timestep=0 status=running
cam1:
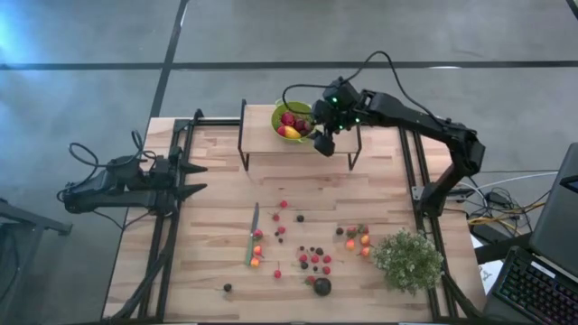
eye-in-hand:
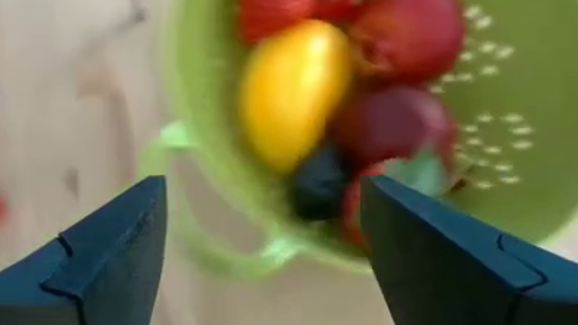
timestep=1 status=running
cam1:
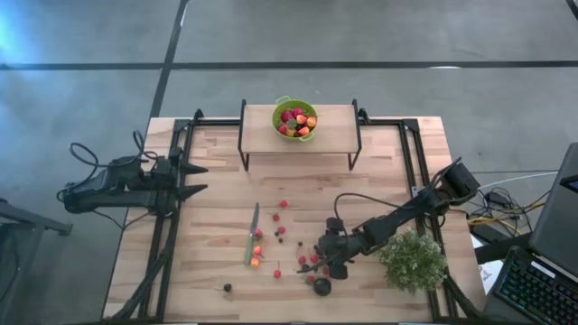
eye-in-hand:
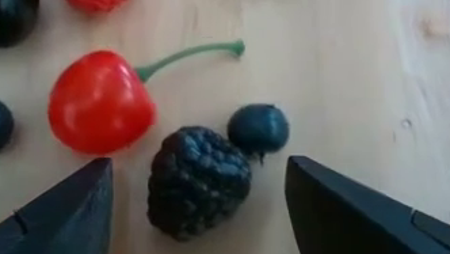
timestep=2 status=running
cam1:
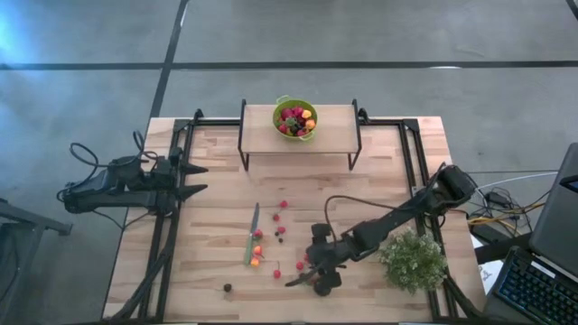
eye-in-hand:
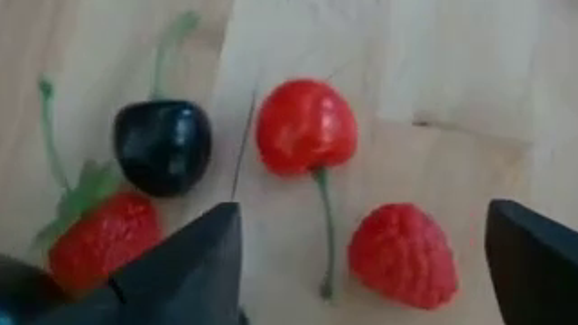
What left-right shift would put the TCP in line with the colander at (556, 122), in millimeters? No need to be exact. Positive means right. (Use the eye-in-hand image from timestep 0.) 106
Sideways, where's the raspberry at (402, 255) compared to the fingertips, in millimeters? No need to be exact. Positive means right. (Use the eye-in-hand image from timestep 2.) 8
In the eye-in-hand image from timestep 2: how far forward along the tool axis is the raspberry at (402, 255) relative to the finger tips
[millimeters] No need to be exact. 24
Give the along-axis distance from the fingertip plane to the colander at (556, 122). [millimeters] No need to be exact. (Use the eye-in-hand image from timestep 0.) 63
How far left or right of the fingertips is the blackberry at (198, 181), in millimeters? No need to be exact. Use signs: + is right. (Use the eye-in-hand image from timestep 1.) -3
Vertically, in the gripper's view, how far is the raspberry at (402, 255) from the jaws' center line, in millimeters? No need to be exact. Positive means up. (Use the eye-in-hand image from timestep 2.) -19
